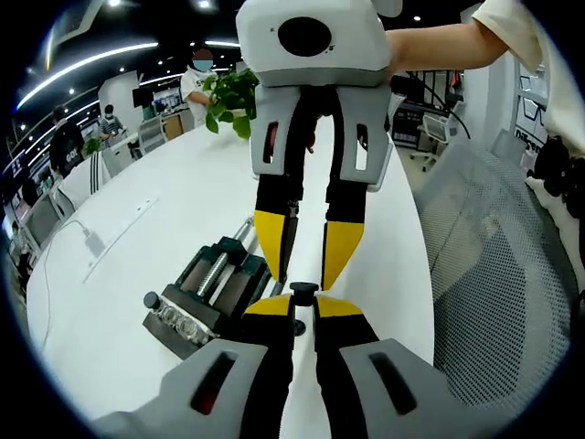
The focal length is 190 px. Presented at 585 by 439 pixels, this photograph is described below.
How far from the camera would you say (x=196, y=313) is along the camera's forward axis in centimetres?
14.1

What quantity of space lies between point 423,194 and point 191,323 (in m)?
0.417

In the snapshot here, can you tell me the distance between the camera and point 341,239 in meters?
0.103

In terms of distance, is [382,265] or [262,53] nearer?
[262,53]

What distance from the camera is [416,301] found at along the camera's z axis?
0.595 feet

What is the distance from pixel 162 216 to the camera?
33.5 cm

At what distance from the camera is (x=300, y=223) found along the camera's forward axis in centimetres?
30.1

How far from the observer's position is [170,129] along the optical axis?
3819 mm

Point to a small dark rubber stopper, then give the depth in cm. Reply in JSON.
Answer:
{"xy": [302, 289], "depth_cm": 11.2}

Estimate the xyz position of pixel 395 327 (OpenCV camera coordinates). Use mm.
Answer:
(101, 122, 161)

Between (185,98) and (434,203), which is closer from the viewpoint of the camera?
(434,203)

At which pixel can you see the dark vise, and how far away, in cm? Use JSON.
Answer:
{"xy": [215, 284], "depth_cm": 18.9}

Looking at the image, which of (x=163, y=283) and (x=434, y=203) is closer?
(x=163, y=283)

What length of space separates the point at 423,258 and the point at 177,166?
706 mm

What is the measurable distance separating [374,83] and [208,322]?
0.699 ft

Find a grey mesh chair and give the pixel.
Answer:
(484, 275)

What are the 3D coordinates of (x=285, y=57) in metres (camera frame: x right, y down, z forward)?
(-0.007, -0.075, 0.070)

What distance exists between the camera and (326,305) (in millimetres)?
98

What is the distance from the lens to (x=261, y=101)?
10.7 centimetres

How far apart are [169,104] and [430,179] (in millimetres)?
6192
